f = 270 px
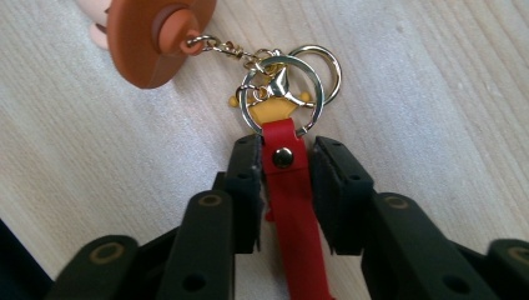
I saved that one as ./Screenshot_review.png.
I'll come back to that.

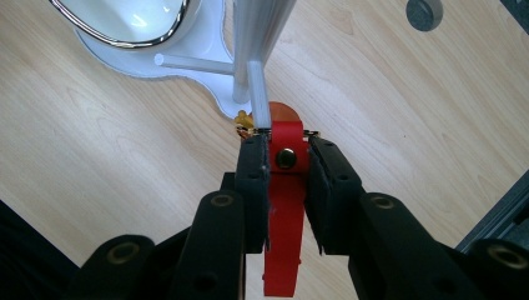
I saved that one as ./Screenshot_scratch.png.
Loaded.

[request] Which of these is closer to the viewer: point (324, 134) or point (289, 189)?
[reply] point (289, 189)
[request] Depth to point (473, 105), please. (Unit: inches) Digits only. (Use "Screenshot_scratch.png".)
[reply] 14.0
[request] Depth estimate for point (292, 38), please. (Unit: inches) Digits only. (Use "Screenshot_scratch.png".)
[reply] 12.9
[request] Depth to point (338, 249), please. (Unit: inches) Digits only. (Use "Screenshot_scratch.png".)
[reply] 3.2
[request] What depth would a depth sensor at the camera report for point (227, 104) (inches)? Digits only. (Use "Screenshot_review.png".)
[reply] 4.3
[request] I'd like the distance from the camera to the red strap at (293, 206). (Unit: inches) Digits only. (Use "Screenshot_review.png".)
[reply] 3.9
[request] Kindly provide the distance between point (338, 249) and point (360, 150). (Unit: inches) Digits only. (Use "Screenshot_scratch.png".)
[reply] 11.0
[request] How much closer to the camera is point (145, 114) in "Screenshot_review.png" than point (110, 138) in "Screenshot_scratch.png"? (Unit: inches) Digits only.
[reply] 7.9
